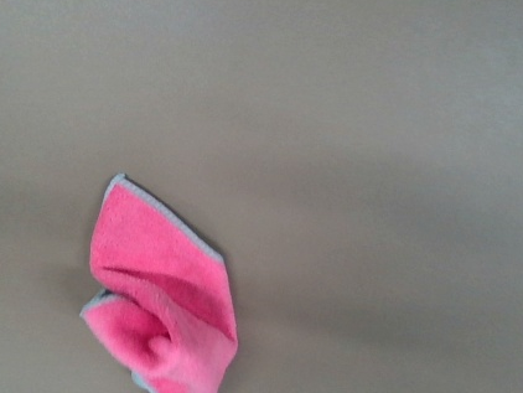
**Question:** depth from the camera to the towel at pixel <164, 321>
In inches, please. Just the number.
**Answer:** 12.4

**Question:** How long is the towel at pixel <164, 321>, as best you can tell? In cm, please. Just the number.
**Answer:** 15.4

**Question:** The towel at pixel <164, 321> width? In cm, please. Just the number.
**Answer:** 10.3

